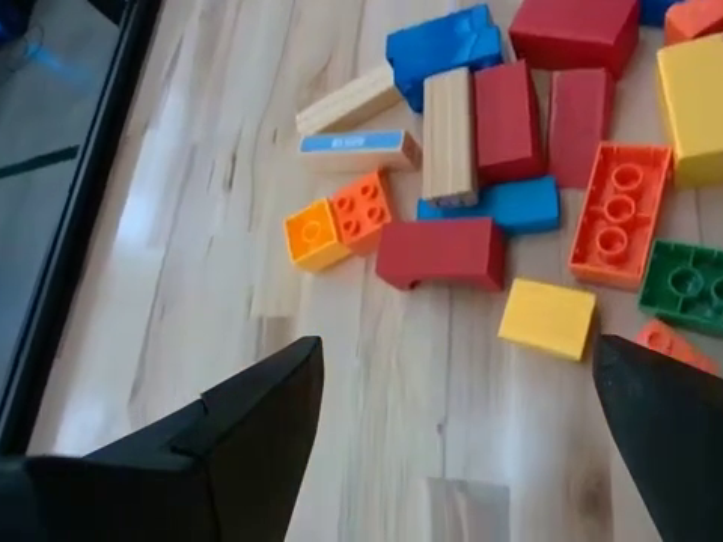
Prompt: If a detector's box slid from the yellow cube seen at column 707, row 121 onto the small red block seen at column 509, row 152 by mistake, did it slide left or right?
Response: left

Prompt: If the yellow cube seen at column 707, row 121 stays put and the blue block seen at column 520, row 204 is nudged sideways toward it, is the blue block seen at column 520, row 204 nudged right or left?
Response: right

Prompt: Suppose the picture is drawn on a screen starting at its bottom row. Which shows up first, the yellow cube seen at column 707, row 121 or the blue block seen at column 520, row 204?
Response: the blue block

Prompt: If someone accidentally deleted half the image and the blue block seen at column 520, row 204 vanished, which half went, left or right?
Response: right

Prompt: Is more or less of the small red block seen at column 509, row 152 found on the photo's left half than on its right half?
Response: less

